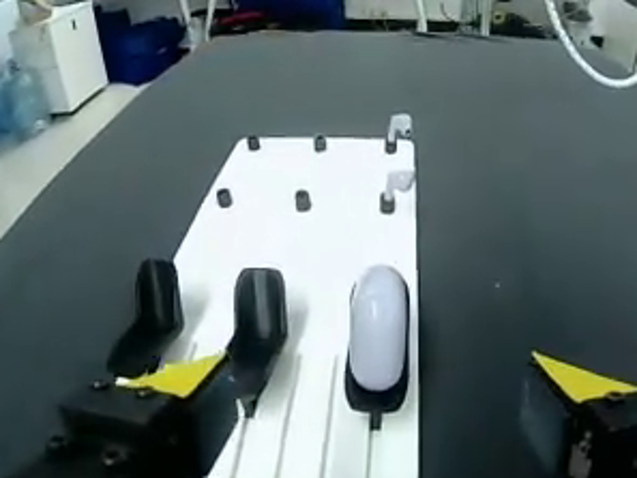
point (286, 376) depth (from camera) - 22.6cm.
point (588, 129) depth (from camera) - 40.2cm.
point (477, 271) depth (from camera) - 27.7cm.
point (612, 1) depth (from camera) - 232.4cm.
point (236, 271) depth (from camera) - 28.6cm.
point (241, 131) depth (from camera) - 44.0cm.
